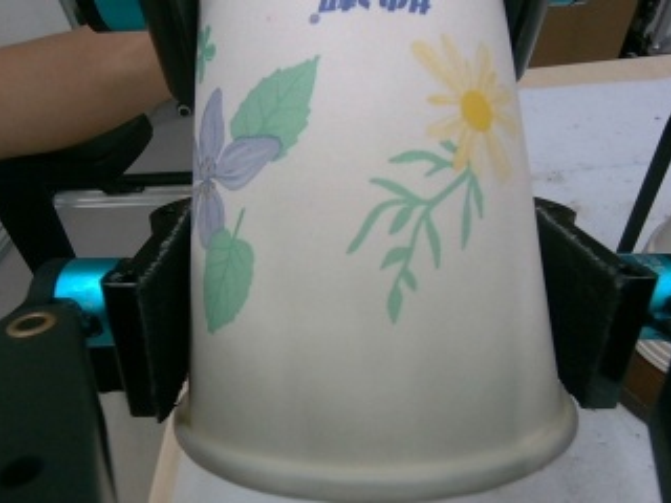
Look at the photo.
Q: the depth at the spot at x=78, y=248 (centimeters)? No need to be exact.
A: 136 centimeters or so.
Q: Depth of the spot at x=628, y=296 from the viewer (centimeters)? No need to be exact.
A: 7 centimeters or so.
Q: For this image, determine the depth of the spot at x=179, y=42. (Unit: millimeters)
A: Maybe 85 millimeters.
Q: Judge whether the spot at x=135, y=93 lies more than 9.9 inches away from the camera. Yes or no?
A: yes
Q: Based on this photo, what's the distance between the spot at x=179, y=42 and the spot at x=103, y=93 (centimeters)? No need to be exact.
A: Approximately 27 centimeters.
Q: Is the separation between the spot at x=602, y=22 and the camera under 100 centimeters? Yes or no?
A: no
